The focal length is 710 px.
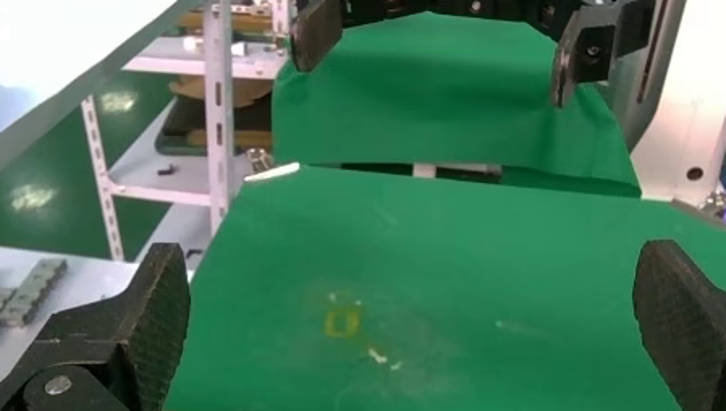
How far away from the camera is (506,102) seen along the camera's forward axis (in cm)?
138.5

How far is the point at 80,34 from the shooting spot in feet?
1.652

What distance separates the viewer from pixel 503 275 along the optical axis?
2.419ft

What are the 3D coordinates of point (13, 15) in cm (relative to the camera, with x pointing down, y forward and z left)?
(-13.9, 51.2, 25.5)

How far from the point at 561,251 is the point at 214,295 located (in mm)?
379

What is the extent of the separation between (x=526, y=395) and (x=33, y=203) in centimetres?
200.9

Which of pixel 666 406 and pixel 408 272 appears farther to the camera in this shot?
pixel 408 272

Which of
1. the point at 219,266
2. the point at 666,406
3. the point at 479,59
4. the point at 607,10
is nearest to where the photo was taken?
the point at 607,10

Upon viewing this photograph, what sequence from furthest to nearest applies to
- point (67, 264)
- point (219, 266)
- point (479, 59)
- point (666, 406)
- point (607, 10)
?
point (479, 59), point (67, 264), point (219, 266), point (666, 406), point (607, 10)

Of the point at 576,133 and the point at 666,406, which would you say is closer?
the point at 666,406

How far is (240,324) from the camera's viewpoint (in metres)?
0.658

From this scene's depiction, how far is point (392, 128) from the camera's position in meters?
1.414

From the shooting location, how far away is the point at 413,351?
639 millimetres

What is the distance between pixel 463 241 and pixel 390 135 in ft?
2.171

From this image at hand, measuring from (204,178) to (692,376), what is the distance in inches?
65.81

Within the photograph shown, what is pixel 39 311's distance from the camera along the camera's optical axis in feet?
2.735

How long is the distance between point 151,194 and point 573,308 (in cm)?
123.0

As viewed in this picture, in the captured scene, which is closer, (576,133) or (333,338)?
(333,338)

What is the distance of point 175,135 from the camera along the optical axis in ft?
6.102

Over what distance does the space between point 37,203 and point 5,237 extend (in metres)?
0.176

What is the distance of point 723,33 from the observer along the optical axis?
1.697 metres

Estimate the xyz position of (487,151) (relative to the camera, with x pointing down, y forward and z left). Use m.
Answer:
(-0.111, 1.453, -0.255)

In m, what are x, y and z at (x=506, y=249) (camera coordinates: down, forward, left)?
(0.049, 0.774, -0.158)
